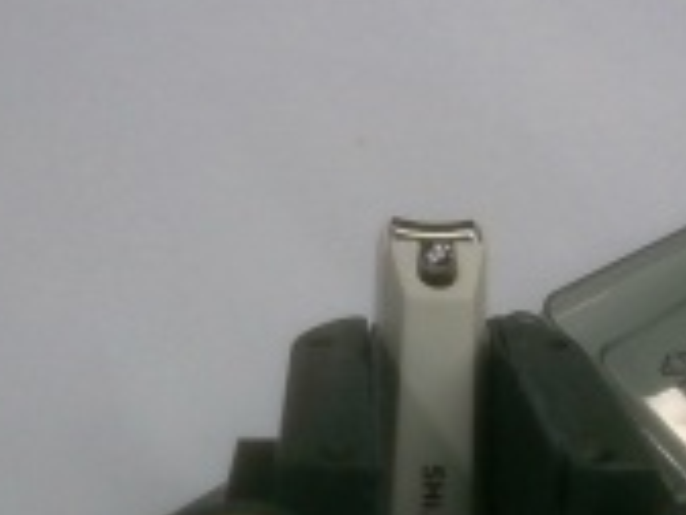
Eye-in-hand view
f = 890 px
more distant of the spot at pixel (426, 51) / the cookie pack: not in the image
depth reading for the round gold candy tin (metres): no round gold candy tin in this image
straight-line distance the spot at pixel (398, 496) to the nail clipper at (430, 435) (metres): 0.007
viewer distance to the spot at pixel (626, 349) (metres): 0.220
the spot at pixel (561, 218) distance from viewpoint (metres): 0.254
